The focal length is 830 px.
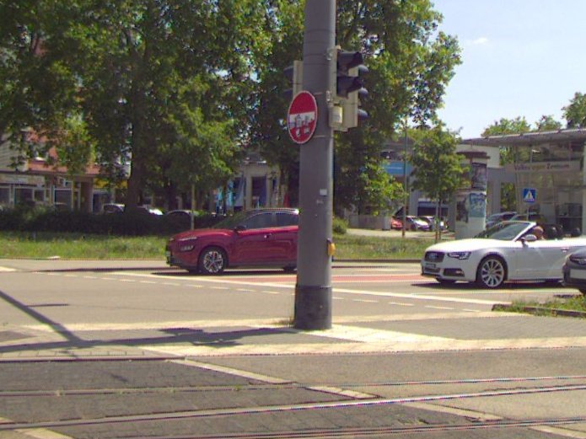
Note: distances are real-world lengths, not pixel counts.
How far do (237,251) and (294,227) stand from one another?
5.18 ft

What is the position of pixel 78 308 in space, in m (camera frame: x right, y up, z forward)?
(-2.74, -1.10, 10.56)

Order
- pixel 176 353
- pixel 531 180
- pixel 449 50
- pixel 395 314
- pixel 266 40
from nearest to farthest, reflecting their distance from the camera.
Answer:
pixel 176 353 < pixel 395 314 < pixel 266 40 < pixel 449 50 < pixel 531 180

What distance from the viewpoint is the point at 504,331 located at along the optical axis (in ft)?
31.4

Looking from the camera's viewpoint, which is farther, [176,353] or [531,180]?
[531,180]

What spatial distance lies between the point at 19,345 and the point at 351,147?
38447mm

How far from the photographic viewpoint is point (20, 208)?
40.0 metres

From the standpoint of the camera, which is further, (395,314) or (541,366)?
(395,314)

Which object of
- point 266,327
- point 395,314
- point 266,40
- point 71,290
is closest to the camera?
point 266,327

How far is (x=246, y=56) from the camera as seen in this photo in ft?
135

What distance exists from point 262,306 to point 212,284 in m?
3.53

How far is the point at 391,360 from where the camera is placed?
7.88 metres

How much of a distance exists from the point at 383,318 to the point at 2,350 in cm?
461

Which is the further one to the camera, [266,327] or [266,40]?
[266,40]

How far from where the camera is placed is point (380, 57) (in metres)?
40.2

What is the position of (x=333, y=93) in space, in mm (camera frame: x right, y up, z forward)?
(484, 1454, 9987)

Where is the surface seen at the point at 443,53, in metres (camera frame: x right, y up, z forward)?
(7.38, 7.86, 40.81)

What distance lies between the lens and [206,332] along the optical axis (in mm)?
8917

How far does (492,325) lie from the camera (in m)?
9.90

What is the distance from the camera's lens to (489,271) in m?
16.5

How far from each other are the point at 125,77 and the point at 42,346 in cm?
3616

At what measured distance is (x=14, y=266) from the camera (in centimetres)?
1880

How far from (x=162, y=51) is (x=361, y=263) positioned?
17.1 metres
